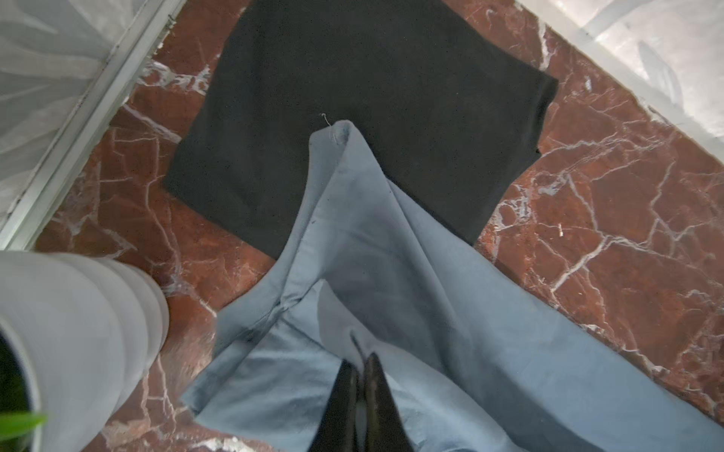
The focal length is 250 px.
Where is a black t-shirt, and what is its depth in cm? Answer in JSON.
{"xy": [353, 98], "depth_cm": 20.0}
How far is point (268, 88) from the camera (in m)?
0.193
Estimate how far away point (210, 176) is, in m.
0.192
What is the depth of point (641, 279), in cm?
26.7
